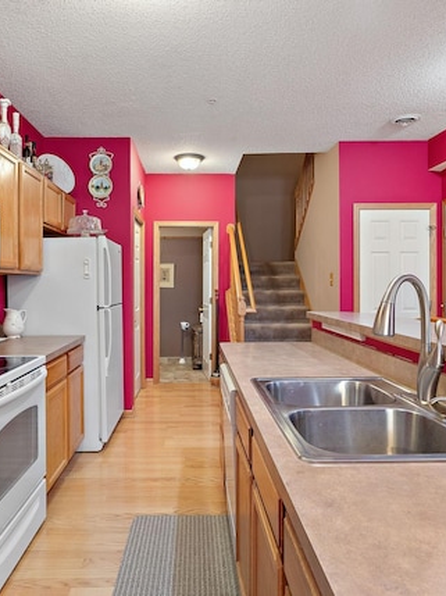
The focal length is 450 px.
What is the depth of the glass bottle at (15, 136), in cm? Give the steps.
Edge pixels: (18, 111), (15, 155)
True size ≈ 28.9 cm
Apparent size = √((18 - 15)² + (155 - 111)²) = 44 px
Depth = focal length × true size / apparent size = 450 × 28.9 / 44 = 295.6 cm
